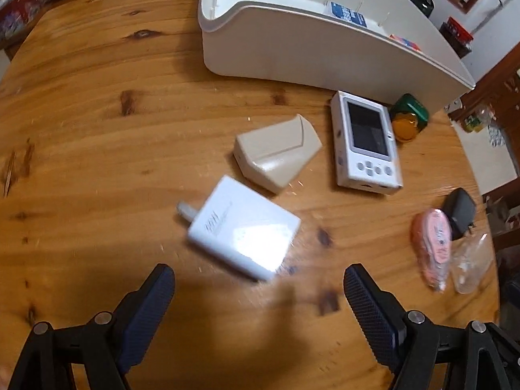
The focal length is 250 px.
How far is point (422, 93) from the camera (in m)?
0.20
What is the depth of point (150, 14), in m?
0.22
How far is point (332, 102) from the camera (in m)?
0.20
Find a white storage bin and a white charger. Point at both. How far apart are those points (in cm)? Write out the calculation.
White storage bin: pixel (266, 20), depth ≈ 13.5 cm
White charger: pixel (246, 230), depth ≈ 13.6 cm
Offset across the image ≈ 14.2 cm
Depth offset = 13.6 − 13.5 = 0.1 cm
Total distance = √(offset across the image² + depth offset²) = √(14.2² + 0.1²) = 14.2 cm
